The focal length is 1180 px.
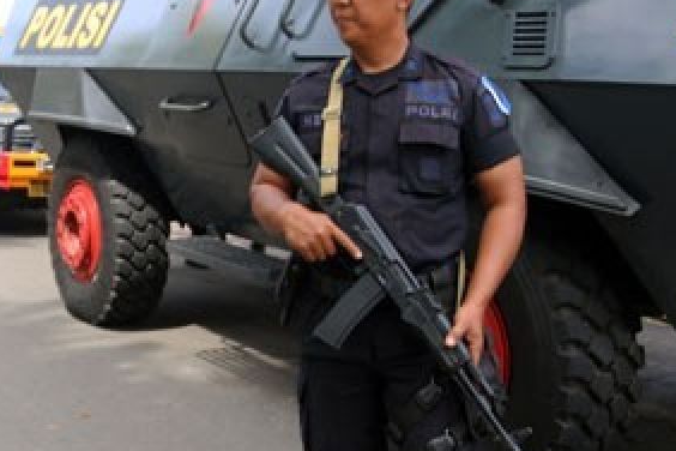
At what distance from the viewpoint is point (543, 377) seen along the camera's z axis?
346cm

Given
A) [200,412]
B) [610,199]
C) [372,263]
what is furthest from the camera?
[200,412]

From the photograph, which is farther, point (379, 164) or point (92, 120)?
point (92, 120)

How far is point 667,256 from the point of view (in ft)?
10.9

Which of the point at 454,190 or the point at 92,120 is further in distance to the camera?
the point at 92,120

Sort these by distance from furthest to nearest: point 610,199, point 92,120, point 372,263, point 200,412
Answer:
point 92,120 → point 200,412 → point 610,199 → point 372,263

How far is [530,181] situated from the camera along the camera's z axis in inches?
134

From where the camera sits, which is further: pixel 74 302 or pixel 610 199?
pixel 74 302

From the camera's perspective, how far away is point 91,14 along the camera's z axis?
6317mm

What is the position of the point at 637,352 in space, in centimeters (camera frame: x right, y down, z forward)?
(89, 38, 361)

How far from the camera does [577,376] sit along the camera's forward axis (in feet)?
11.4

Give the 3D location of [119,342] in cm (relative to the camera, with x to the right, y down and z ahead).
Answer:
(-117, 62, 624)

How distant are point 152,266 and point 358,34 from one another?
3785mm

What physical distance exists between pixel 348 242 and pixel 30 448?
7.85ft

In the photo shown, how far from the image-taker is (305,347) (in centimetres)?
279

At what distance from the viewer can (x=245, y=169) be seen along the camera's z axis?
5059 millimetres

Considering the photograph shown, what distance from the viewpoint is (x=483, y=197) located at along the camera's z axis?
271 cm

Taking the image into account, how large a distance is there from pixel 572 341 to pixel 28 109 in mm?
4416

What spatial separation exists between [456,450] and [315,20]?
214 cm

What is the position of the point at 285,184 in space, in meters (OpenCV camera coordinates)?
(-0.12, -0.10, 2.78)

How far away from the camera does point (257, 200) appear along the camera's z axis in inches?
109

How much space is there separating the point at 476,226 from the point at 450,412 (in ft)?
2.74

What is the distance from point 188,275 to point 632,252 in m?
5.12
